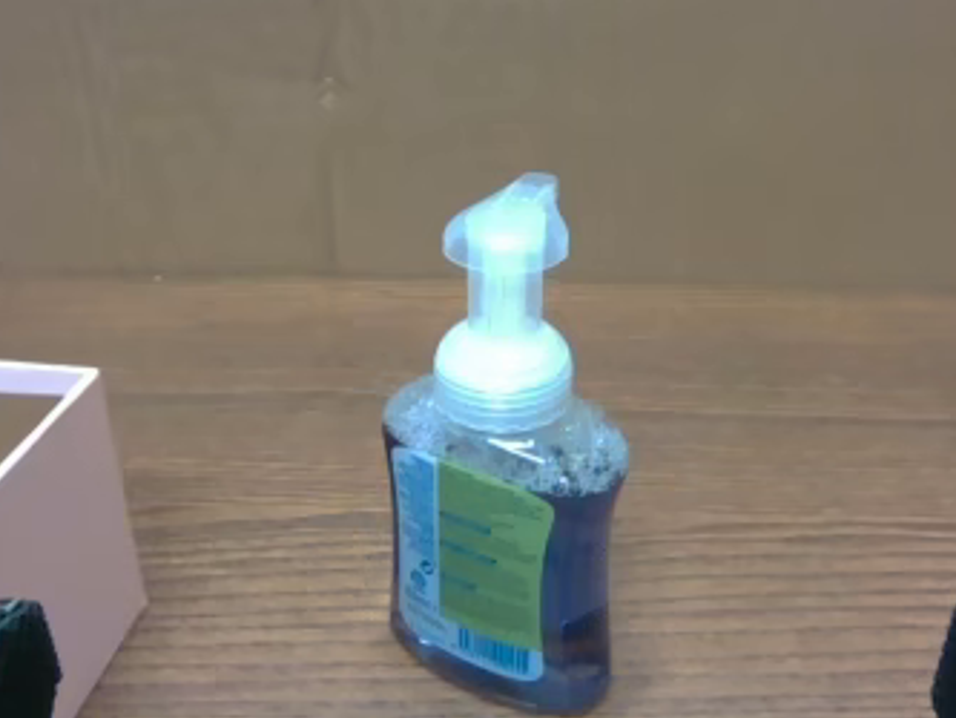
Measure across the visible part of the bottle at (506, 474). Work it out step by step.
Real size ≈ 17.0 cm
Edge pixels: (506, 188), (506, 702)
Apparent size = 702 - 188 = 514 px
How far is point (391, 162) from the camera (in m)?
0.603
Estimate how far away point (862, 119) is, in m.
0.582
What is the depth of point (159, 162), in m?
0.607
